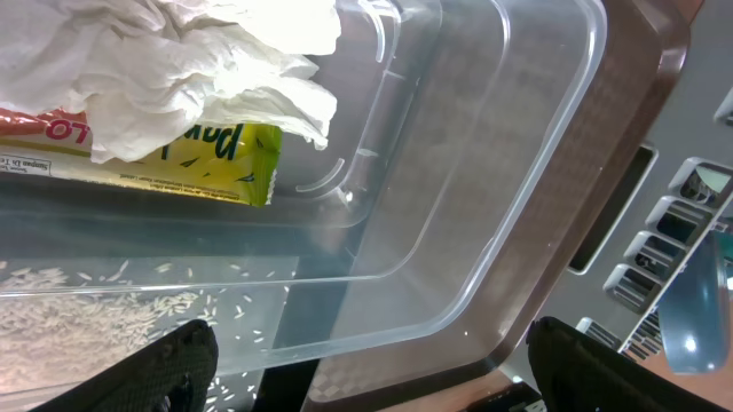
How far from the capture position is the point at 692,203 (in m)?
0.354

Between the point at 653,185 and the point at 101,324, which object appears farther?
the point at 653,185

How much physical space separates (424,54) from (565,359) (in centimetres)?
17.5

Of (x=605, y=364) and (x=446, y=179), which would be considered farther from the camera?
(x=446, y=179)

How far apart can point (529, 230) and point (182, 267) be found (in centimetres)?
31.4

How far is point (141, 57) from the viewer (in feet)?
0.381

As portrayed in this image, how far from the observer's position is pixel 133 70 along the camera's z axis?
116 millimetres

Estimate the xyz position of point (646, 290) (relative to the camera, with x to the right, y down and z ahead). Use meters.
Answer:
(0.276, 0.084, 0.370)

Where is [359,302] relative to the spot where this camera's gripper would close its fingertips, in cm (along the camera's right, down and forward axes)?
(-0.8, 4.0, 18.8)

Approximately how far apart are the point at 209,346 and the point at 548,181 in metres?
0.332

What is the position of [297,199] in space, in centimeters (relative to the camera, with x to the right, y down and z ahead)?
(-4.2, -0.4, 20.9)

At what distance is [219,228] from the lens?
0.192 m

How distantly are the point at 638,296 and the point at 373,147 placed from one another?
334mm

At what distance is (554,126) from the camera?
0.142m

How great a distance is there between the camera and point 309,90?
0.154m

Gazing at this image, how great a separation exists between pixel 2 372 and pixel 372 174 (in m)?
0.203

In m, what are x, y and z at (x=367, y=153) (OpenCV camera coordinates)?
(-0.002, -0.031, 0.219)

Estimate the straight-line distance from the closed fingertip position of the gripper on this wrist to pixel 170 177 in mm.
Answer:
101

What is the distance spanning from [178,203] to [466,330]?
0.329 m

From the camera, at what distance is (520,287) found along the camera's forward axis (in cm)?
42.1

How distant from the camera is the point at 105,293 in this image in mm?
176

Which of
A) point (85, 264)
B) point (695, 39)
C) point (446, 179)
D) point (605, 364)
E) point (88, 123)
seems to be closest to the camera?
point (605, 364)

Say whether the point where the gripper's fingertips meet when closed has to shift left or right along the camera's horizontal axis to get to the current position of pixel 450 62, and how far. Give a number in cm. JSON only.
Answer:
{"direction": "right", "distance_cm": 4.8}

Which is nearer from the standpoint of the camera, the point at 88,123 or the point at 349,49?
the point at 88,123

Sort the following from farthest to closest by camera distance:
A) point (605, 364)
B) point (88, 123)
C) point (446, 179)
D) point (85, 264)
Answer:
point (446, 179), point (85, 264), point (88, 123), point (605, 364)

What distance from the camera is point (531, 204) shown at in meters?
0.351

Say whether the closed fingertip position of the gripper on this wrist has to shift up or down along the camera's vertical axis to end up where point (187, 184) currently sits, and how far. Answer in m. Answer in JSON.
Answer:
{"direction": "up", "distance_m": 0.042}
